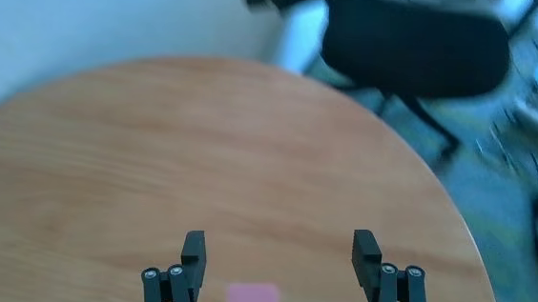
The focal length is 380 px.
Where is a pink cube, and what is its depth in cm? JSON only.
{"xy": [253, 298], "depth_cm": 30.7}
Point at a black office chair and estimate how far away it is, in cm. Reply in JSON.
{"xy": [413, 52], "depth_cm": 102.8}
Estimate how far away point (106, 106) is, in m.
0.457
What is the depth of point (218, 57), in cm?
51.6
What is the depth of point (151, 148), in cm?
41.3
